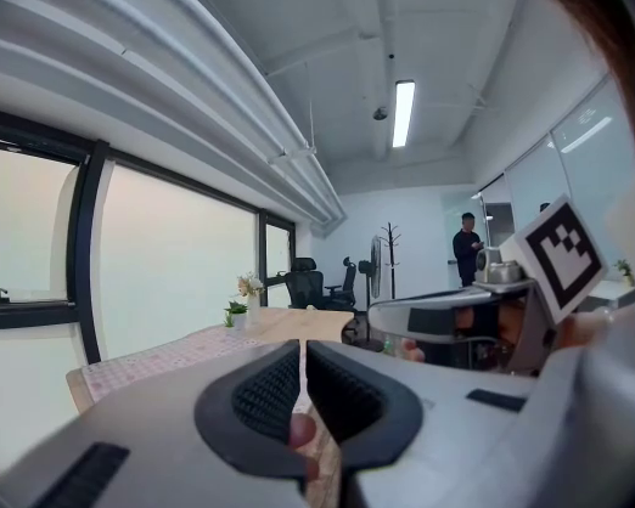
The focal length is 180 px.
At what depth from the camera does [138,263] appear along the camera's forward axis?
84.8 centimetres

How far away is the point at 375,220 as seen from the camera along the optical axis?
3728 mm

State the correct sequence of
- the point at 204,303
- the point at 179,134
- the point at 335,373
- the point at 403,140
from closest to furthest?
the point at 335,373
the point at 179,134
the point at 204,303
the point at 403,140

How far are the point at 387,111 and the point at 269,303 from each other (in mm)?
3099

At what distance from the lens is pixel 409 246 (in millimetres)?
3475

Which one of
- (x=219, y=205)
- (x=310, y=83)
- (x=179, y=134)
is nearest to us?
(x=179, y=134)

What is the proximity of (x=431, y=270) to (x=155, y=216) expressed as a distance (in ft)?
13.436

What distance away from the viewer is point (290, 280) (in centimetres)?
230.5

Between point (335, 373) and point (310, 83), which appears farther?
point (310, 83)

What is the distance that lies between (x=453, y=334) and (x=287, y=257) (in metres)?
2.884

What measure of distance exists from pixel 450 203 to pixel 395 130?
2.056m

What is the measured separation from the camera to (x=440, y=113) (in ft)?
7.842

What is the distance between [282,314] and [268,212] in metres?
1.442

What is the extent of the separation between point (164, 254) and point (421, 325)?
1.464 m

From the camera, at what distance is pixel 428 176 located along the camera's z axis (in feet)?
11.427

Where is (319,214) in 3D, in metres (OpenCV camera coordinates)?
(0.039, -0.751, 3.432)

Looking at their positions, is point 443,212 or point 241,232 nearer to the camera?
point 241,232

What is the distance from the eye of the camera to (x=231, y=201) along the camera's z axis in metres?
1.680

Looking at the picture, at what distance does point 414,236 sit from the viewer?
3470 mm

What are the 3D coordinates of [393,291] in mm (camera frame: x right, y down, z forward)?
(1348, 657, 3125)

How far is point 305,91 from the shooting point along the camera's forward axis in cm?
200.0

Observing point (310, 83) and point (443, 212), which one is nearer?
point (310, 83)

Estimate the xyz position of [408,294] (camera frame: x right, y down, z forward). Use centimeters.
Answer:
(176.9, 79.3, 337.9)
